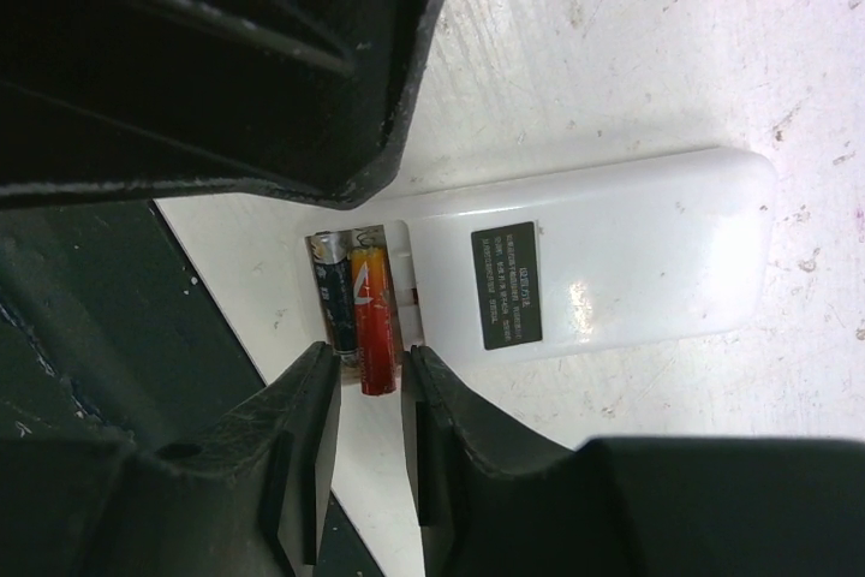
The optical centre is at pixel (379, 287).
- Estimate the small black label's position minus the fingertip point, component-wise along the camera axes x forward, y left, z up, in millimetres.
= (-9, -36, 30)
